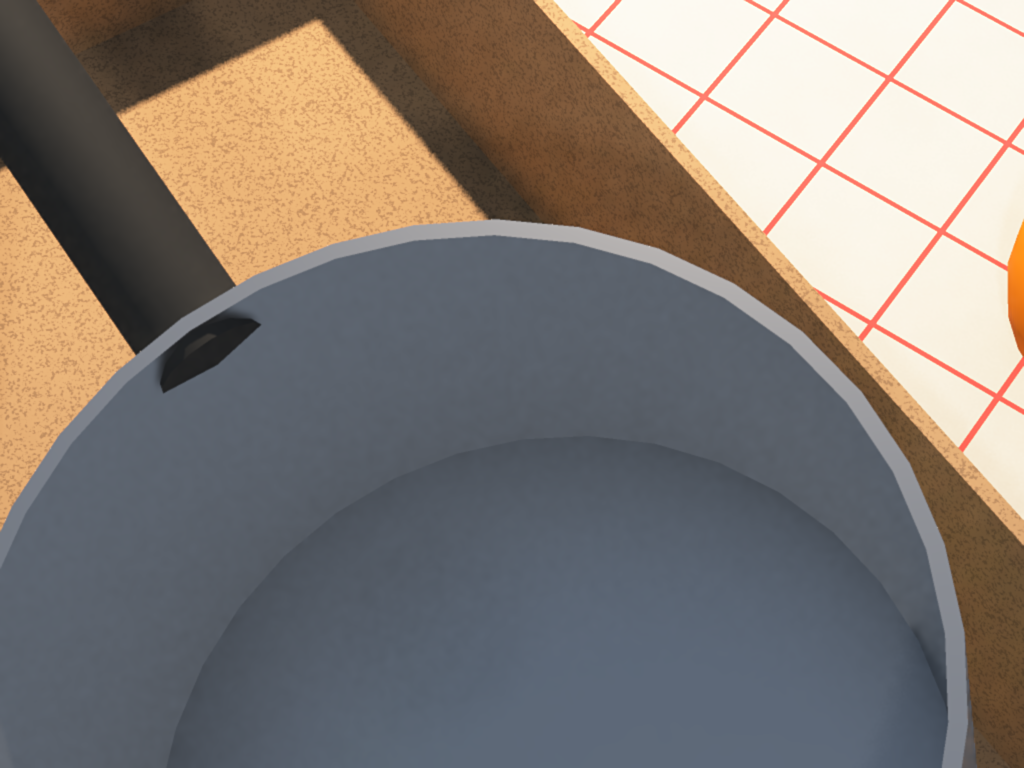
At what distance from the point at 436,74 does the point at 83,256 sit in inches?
9.58

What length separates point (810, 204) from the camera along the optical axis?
0.710 meters

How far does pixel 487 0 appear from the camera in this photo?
0.661 meters

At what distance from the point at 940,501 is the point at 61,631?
0.673 ft

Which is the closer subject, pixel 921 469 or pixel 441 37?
pixel 921 469

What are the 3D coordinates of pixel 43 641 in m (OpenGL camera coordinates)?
(-0.084, -0.046, -0.477)

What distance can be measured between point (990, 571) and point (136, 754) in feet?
0.627

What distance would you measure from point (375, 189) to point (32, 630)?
0.247m

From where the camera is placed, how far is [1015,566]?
573mm

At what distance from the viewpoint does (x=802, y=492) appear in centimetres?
51.6

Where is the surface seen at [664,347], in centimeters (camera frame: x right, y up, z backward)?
(2.8, 0.7, -48.7)

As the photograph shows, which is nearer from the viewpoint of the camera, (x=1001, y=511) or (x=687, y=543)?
(x=687, y=543)

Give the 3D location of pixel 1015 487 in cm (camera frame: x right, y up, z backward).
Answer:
(12.6, -2.6, -66.6)

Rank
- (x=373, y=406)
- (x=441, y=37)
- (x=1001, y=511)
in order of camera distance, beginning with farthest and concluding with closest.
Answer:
(x=441, y=37)
(x=1001, y=511)
(x=373, y=406)

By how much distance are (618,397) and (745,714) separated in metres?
0.066

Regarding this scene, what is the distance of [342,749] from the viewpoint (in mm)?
529

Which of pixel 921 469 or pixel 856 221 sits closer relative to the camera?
pixel 921 469

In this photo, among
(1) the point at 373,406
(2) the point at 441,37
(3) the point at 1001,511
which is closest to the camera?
(1) the point at 373,406

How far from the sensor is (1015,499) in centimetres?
66.4

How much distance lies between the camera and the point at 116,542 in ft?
1.611

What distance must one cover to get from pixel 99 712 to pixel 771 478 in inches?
5.42

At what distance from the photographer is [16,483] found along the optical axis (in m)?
0.638

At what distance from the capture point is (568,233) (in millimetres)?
459
